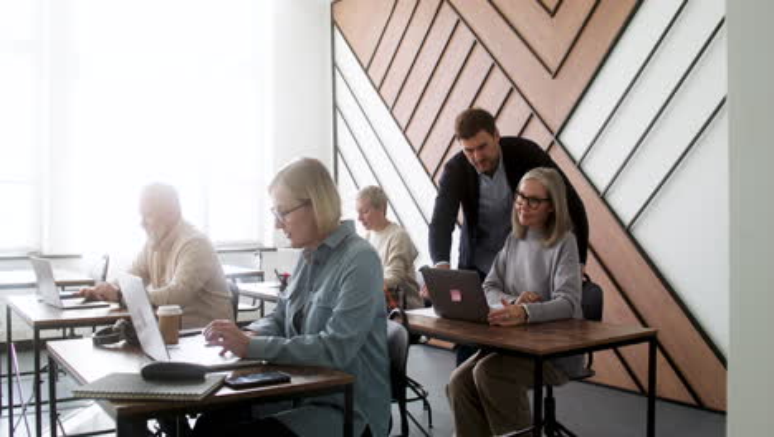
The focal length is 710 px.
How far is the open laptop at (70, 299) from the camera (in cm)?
325.4
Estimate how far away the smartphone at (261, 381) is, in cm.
159.3
